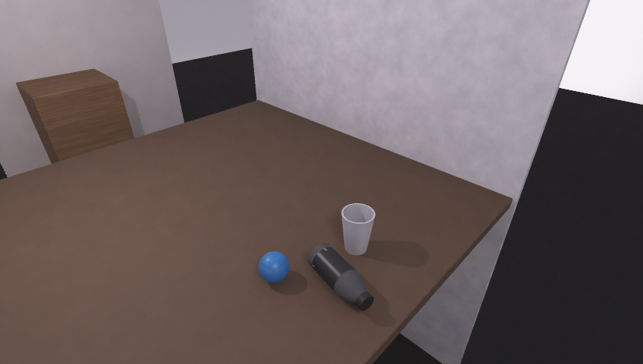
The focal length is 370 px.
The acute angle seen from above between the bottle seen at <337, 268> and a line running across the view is 56 degrees.
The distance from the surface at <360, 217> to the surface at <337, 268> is 6 inches.
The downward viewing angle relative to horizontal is 32 degrees.
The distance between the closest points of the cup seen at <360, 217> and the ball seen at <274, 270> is 5 inches.
